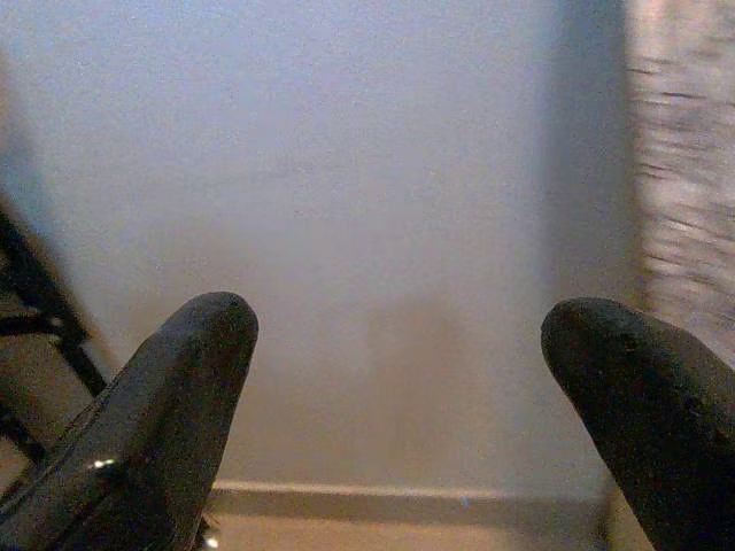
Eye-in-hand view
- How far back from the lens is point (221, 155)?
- roughly 47.9 centimetres
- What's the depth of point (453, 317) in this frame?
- roughly 54.5 centimetres
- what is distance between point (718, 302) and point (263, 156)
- roughly 39.3 centimetres
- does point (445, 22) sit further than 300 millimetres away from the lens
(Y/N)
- Y
